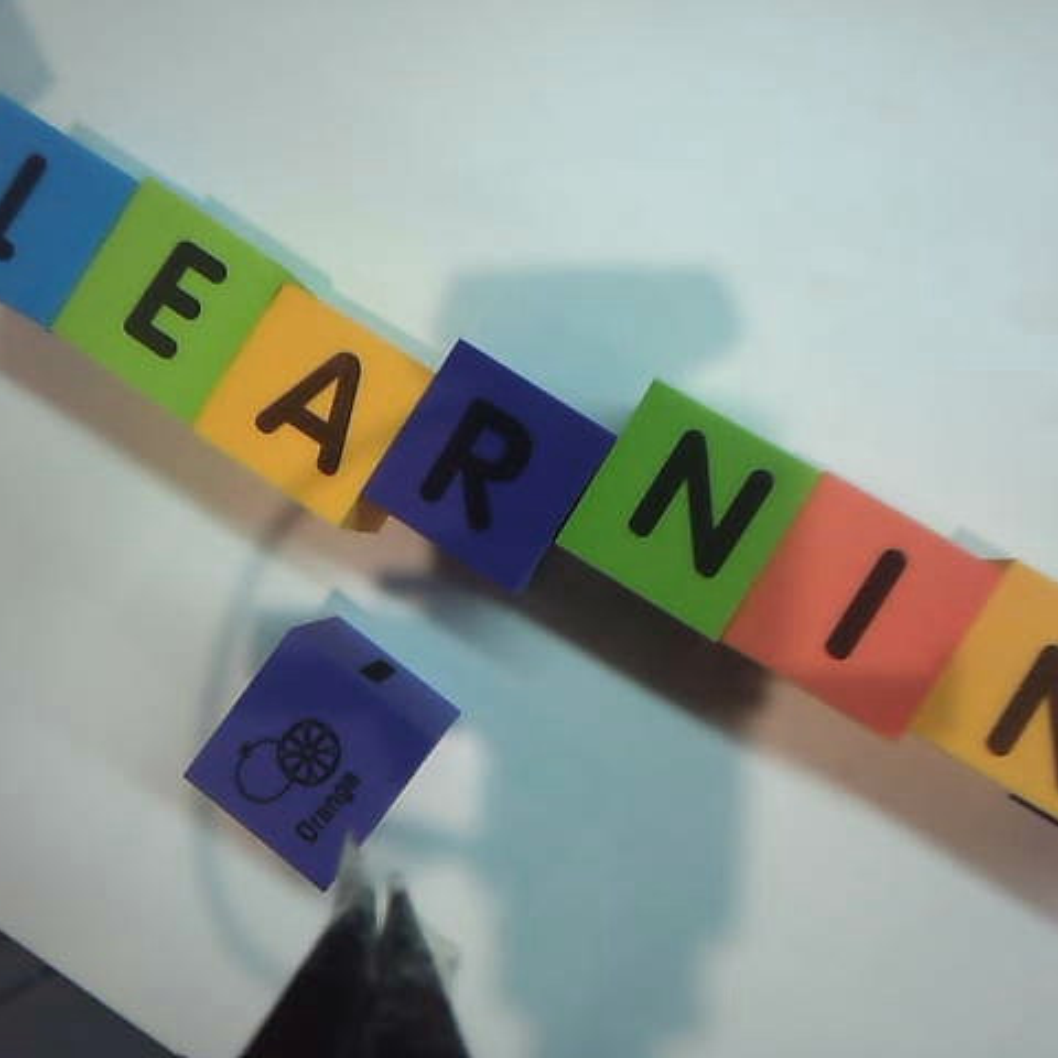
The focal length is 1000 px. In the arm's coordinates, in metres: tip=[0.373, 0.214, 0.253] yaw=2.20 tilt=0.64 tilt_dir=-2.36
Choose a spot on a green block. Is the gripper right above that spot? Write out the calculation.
Green block: pixel (675, 439)
Spot straight below the gripper: (531, 696)
Error right in the picture ≈ 0.042 m
Error up in the picture ≈ 0.075 m
Picture right, in the arm's axes = (cos(yaw), sin(yaw)) = (cos(2.20), sin(2.20)) = (-0.589, 0.808)
Picture up, in the arm's axes = (-sin(yaw), cos(yaw)) = (-0.808, -0.589)
Move = error right × picture right + error up × picture up = 0.042 × (-0.589, 0.808) + 0.075 × (-0.808, -0.589) = (-0.085, -0.010) m
Goal = tip + move = (0.373, 0.214) + (-0.085, -0.010) = (0.288, 0.204) m
Length of the move = √((-0.085)² + (-0.010)²) = 0.086 m
Lined up (within 0.02 m)? 0.086 ≥ 0.02, so no
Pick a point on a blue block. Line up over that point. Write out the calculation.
Blue block: pixel (490, 463)
Spot straight below the gripper: (531, 696)
Error right in the picture ≈ -0.009 m
Error up in the picture ≈ 0.068 m
Picture right, in the arm's axes = (cos(yaw), sin(yaw)) = (cos(2.20), sin(2.20)) = (-0.589, 0.808)
Picture up, in the arm's axes = (-sin(yaw), cos(yaw)) = (-0.808, -0.589)
Move = error right × picture right + error up × picture up = -0.009 × (-0.589, 0.808) + 0.068 × (-0.808, -0.589) = (-0.050, -0.047) m
Goal = tip + move = (0.373, 0.214) + (-0.050, -0.047) = (0.323, 0.167) m
Length of the move = √((-0.050)² + (-0.047)²) = 0.069 m
Already lined up (within 0.02 m)? 0.069 ≥ 0.02, so no
